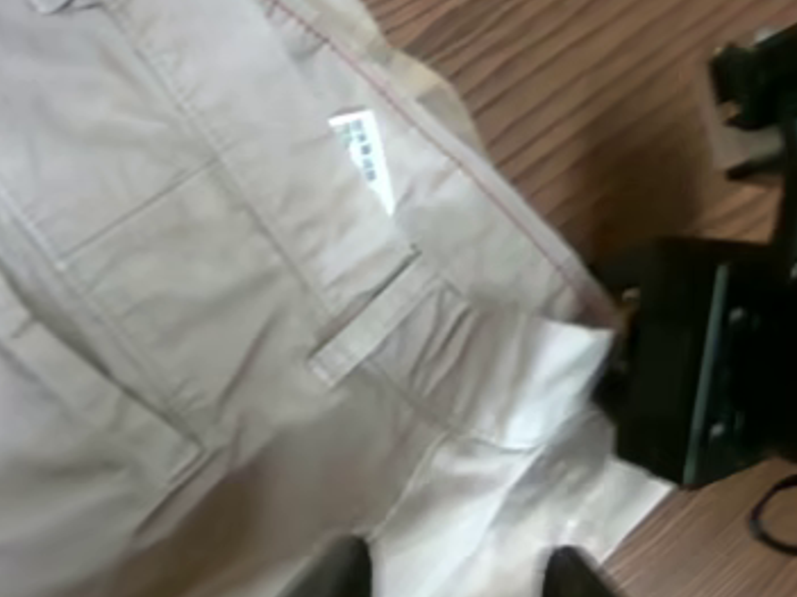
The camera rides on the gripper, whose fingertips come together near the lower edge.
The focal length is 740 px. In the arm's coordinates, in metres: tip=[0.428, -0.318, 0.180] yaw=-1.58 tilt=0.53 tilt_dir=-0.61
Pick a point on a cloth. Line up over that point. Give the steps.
Cloth: pixel (123, 368)
Where the gripper would land: (303, 396)
Gap right in the image ≈ -0.059 m
Gap up in the image ≈ 0.010 m
Image right, in the arm's axes = (cos(yaw), sin(yaw)) = (cos(-1.58), sin(-1.58)) = (-0.009, -1.000)
Image up, in the arm's axes = (-sin(yaw), cos(yaw)) = (1.000, -0.009)
Move = gap right · image right + gap up · image up = -0.059 · (-0.009, -1.000) + 0.010 · (1.000, -0.009) = (0.011, 0.059) m
Goal = tip + move = (0.428, -0.318) + (0.011, 0.059) = (0.439, -0.259) m
Length of the move = √(0.011² + 0.059²) = 0.060 m
Lined up before moving (within 0.02 m)? 0.060 ≥ 0.02, so no
